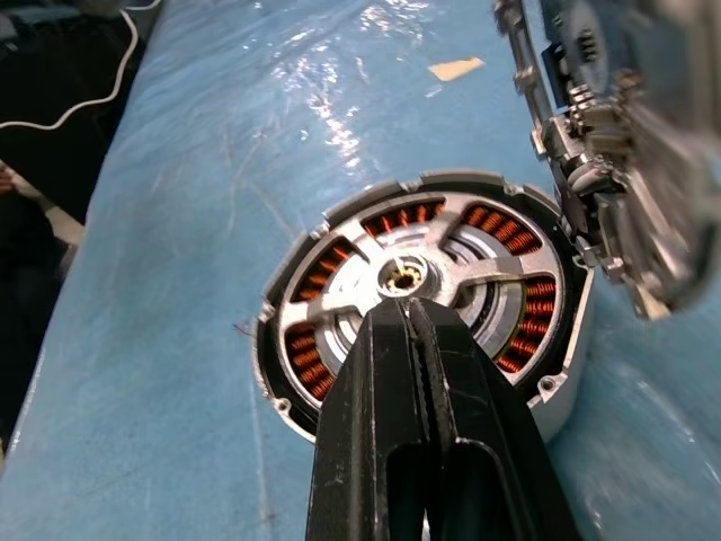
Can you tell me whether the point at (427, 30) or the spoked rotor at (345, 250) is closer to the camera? The spoked rotor at (345, 250).
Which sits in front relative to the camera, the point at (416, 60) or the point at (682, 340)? The point at (682, 340).
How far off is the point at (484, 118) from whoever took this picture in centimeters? 20.4 cm.
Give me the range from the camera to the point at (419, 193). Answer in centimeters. 13.9 cm.
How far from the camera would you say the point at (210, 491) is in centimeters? 13.9 cm.
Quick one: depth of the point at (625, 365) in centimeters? 11.9 cm.
